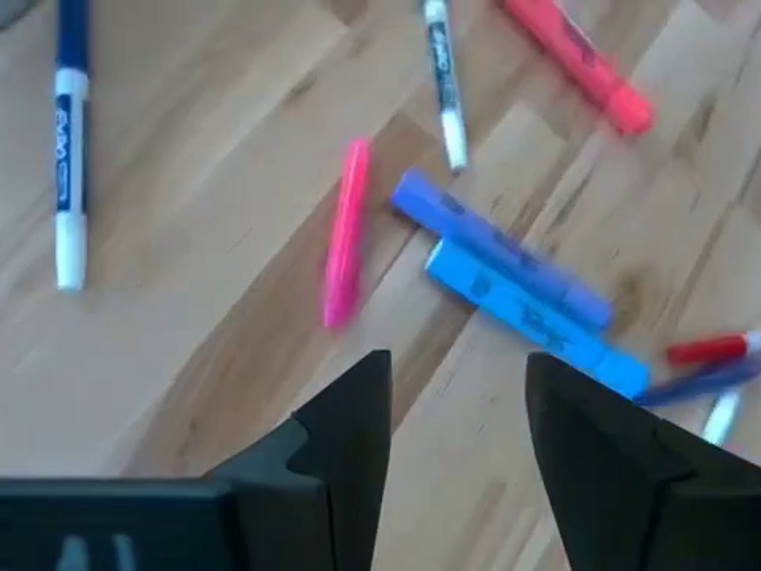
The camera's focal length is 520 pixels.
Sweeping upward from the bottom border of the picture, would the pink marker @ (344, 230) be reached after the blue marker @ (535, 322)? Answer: yes
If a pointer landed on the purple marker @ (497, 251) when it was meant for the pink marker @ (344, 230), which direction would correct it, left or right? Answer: left
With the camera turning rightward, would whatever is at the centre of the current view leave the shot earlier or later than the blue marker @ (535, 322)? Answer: earlier
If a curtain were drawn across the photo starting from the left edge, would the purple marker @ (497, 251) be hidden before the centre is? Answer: no
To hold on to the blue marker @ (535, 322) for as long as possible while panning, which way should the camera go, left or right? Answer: right
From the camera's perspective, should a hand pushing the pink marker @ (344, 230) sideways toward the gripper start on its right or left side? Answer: left
